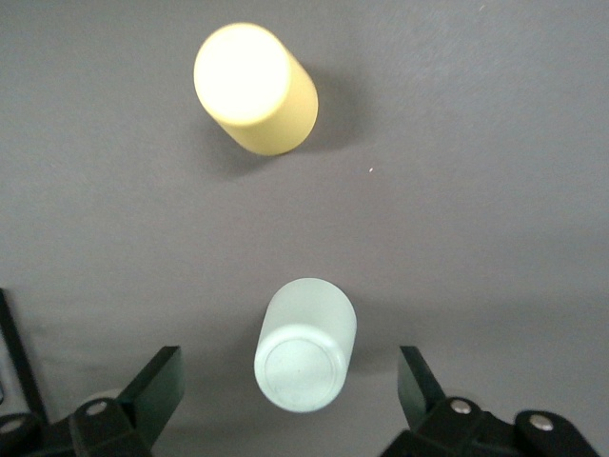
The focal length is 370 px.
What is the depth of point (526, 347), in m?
0.296
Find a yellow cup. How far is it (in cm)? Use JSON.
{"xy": [252, 86], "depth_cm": 20.7}
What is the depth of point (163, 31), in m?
0.287
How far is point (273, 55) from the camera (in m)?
0.205
